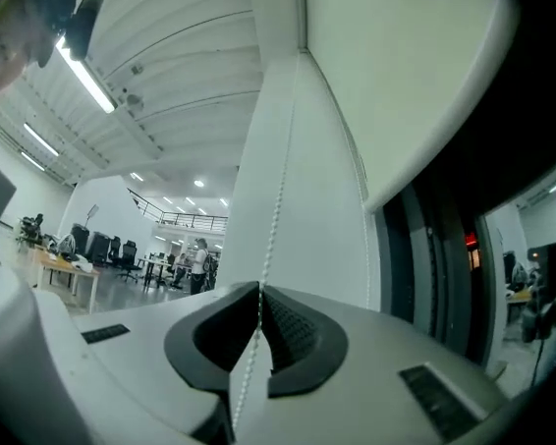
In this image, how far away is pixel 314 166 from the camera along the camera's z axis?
10.12 inches

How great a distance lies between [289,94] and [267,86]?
113 mm

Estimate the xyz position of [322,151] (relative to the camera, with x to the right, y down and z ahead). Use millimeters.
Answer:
(90, -136, 267)

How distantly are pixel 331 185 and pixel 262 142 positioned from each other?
170 millimetres

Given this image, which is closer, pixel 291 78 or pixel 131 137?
pixel 291 78

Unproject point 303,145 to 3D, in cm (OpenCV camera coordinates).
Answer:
(5.3, -15.4, 27.7)

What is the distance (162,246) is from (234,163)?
12.516ft

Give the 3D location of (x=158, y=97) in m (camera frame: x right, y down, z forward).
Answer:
(-1.244, -1.324, 0.954)

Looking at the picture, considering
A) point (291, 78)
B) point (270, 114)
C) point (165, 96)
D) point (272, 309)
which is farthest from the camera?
point (165, 96)

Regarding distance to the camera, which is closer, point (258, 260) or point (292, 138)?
point (258, 260)

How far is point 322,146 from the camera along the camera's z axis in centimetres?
27.1

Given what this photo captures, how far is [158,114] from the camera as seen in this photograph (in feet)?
3.788

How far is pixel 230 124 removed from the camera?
1418 mm

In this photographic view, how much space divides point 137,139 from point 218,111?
51.39 inches

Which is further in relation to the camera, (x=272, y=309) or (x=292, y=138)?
(x=292, y=138)

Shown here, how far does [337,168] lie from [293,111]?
20.8cm

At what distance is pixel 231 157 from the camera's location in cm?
172.3

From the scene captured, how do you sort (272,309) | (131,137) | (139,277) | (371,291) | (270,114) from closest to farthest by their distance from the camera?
(272,309) < (371,291) < (270,114) < (131,137) < (139,277)

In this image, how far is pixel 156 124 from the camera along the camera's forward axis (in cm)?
128.5

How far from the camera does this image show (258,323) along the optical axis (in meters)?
0.101

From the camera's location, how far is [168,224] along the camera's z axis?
3.729m

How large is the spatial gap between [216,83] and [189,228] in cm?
382.1

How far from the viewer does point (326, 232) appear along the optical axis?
0.220 m
